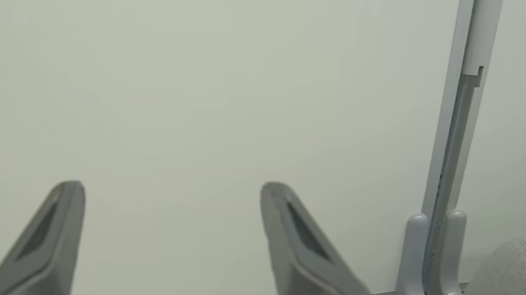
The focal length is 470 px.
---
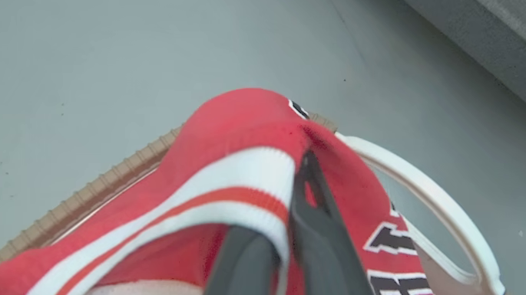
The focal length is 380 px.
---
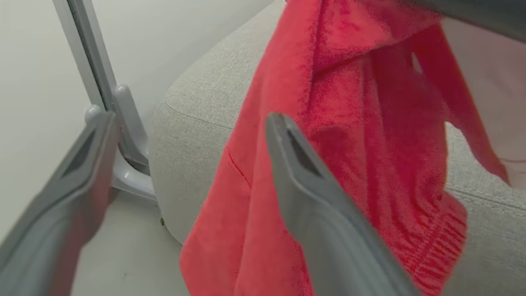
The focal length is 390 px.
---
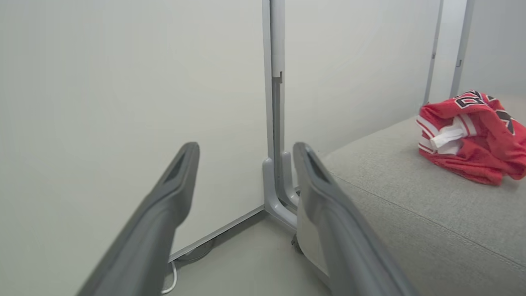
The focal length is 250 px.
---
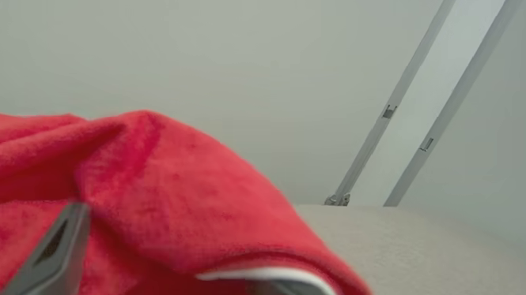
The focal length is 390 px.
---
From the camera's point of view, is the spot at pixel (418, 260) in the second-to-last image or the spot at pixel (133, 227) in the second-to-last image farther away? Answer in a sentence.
Comparing how far the spot at pixel (133, 227) in the second-to-last image and the spot at pixel (418, 260) in the second-to-last image are from the camera, the farther is the spot at pixel (418, 260) in the second-to-last image.
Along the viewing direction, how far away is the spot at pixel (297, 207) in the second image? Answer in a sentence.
Measured from the camera, the spot at pixel (297, 207) in the second image is 7.8 cm away.
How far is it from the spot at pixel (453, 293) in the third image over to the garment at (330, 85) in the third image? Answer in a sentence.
As the crow flies, the spot at pixel (453, 293) in the third image to the garment at (330, 85) in the third image is 31.0 cm.
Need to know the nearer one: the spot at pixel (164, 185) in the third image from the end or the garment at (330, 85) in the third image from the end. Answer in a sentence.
Of the two, the spot at pixel (164, 185) in the third image from the end and the garment at (330, 85) in the third image from the end, the one nearest the camera is the garment at (330, 85) in the third image from the end.
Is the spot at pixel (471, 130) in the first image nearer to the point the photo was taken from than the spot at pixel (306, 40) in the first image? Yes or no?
No.
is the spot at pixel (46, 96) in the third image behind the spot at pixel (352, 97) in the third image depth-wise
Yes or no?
Yes.
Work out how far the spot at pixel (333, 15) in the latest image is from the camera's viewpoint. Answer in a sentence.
The spot at pixel (333, 15) in the latest image appears at a camera distance of 89.3 cm.
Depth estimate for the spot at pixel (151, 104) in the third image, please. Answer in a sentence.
In camera coordinates, the spot at pixel (151, 104) in the third image has a depth of 84.0 cm.
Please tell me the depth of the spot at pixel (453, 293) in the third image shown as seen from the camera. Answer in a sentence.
The distance between the camera and the spot at pixel (453, 293) in the third image shown comes out to 36.0 cm.
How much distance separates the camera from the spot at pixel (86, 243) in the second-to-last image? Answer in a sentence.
The estimated depth of the spot at pixel (86, 243) in the second-to-last image from the camera is 52.0 cm.
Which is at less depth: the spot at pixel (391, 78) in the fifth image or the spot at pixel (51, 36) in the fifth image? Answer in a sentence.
Between the spot at pixel (51, 36) in the fifth image and the spot at pixel (391, 78) in the fifth image, the nearer to the camera turns out to be the spot at pixel (51, 36) in the fifth image.
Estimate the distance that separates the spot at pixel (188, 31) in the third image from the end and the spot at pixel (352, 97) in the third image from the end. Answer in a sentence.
In the real scene, the spot at pixel (188, 31) in the third image from the end and the spot at pixel (352, 97) in the third image from the end are separated by 84.6 cm, point to point.
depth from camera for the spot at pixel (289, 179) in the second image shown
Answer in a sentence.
The depth at the spot at pixel (289, 179) in the second image shown is 8.4 cm.
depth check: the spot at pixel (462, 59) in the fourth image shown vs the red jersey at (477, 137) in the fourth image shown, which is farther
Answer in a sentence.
Comparing how far the spot at pixel (462, 59) in the fourth image shown and the red jersey at (477, 137) in the fourth image shown are from the camera, the farther is the spot at pixel (462, 59) in the fourth image shown.
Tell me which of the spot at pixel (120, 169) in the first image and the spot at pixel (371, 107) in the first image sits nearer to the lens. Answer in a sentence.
Measured from the camera, the closer of the spot at pixel (120, 169) in the first image and the spot at pixel (371, 107) in the first image is the spot at pixel (120, 169) in the first image.
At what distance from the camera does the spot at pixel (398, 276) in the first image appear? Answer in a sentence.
The z-distance from the camera to the spot at pixel (398, 276) in the first image is 93.1 cm.
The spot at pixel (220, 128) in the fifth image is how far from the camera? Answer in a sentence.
Along the camera's viewing axis, the spot at pixel (220, 128) in the fifth image is 80.5 cm out.
